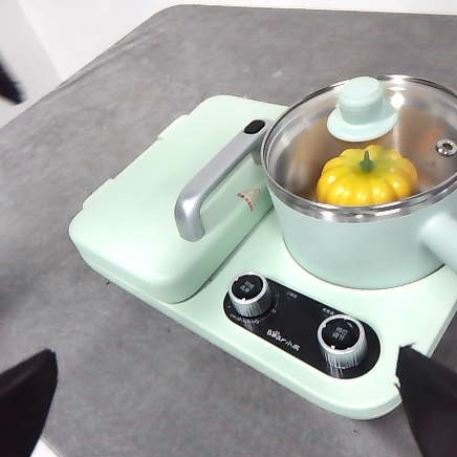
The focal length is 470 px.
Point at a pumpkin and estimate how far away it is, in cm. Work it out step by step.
Location: (372, 175)
Opposite edges: (320, 177), (416, 172)
Size in the image = sqrt((416 - 320)**2 + (177 - 172)**2) = 96 px
Physical size ~ 7.6 cm
Depth = focal length * physical size / size in the image = 470 * 7.6 / 96 = 37.2 cm
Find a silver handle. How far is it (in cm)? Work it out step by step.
Location: (244, 144)
Opposite edges: (179, 233), (250, 121)
Size in the image = sqrt((250 - 179)**2 + (233 - 121)**2) = 133 px
Physical size ~ 12.5 cm
Depth = focal length * physical size / size in the image = 470 * 12.5 / 133 = 44.2 cm
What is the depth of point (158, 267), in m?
0.410
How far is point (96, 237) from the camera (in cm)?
45.8
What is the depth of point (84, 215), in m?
0.485
